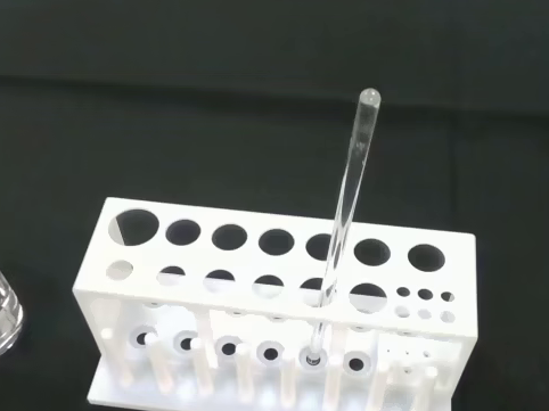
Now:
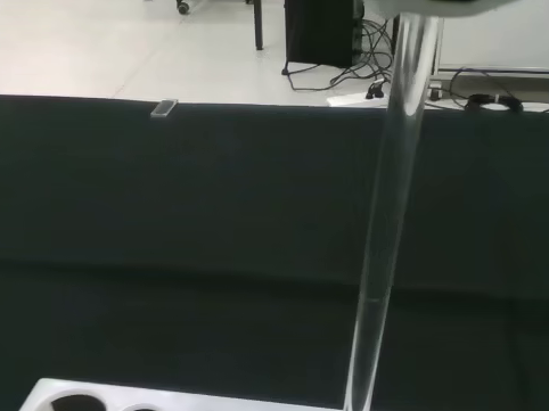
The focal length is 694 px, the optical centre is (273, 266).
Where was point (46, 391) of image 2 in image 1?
[113, 207]
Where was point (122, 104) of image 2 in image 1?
out of view
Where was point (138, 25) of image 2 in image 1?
out of view
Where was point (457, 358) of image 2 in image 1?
[408, 165]
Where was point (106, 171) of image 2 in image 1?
out of view
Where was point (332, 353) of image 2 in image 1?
[311, 163]
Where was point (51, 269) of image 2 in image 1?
[72, 87]
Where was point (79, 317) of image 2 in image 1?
[105, 132]
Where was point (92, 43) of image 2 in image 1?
out of view
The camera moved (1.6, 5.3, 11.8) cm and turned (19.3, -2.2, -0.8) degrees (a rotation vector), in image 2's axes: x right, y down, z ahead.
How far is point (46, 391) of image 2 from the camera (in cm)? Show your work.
Match in image 1: (113, 207)
Lens distortion: small
With the camera's turn undone = (113, 207) rotated by (-19.3, 2.2, 0.8) degrees = (136, 442)
Disparity in x = 136 - 46 = 90 px
Pixels from centre = 136 - 273 = -137 px
Depth = (focal length · move right - pixels from centre · move ahead) / disparity = (694 · 1.6 - (-137) · 11.8) / 90 = (1110.4 - (-1616.6)) / 90 = 2727 / 90 = 30.3 cm
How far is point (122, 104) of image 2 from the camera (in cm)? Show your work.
Match in image 1: out of view, so can't triangulate
Depth ≈ 81.6 cm
